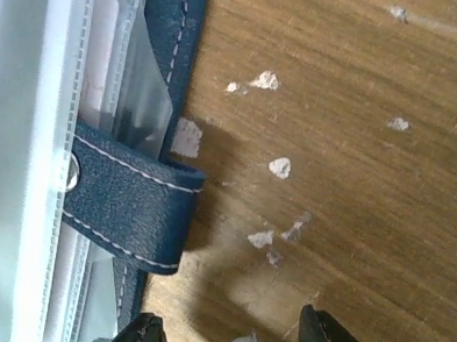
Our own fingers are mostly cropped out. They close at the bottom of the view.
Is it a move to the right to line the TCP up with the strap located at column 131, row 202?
no
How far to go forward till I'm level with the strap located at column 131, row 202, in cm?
~1 centimeter
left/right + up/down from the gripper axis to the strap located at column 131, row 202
left by 0.020 m, up by 0.027 m
